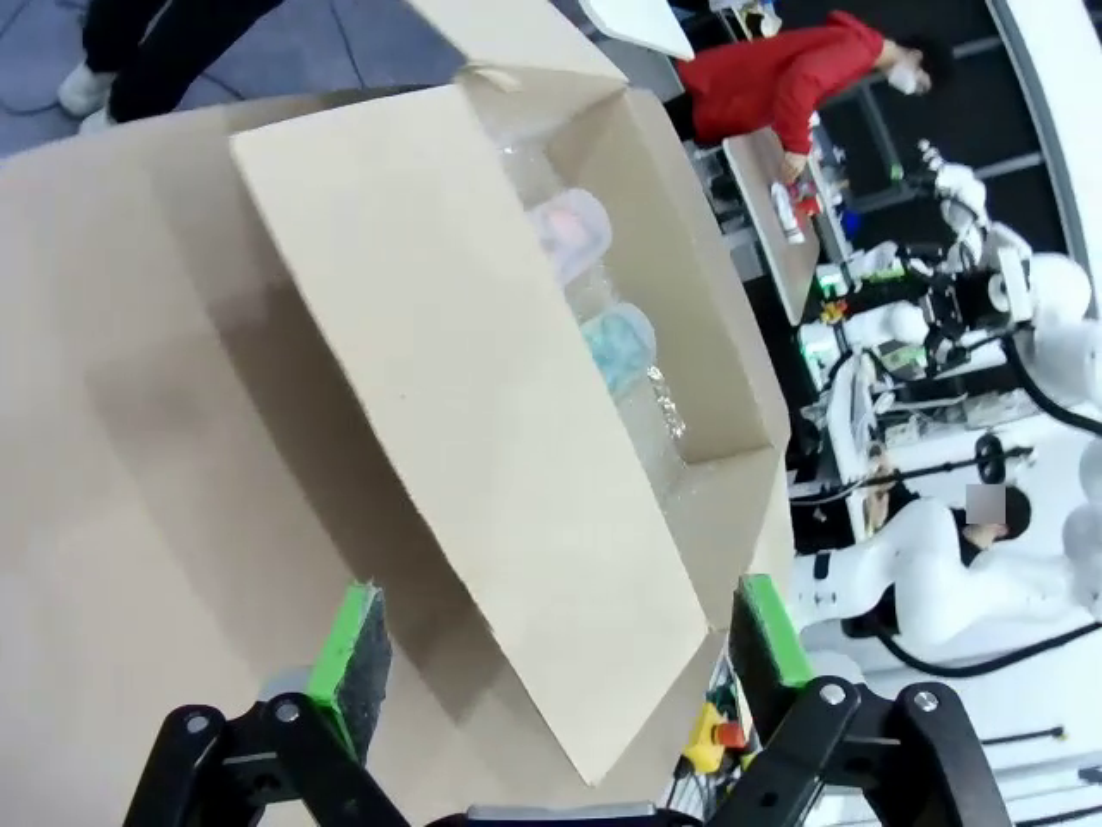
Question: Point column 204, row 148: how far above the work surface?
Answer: Approx. 0 millimeters

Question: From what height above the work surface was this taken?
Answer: Approx. 257 millimeters

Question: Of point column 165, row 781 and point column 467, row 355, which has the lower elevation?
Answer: Point column 467, row 355

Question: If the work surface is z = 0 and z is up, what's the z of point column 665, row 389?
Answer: Approx. 17 millimeters

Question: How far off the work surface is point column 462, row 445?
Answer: Approx. 83 millimeters

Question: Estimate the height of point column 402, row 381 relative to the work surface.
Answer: Approx. 80 millimeters

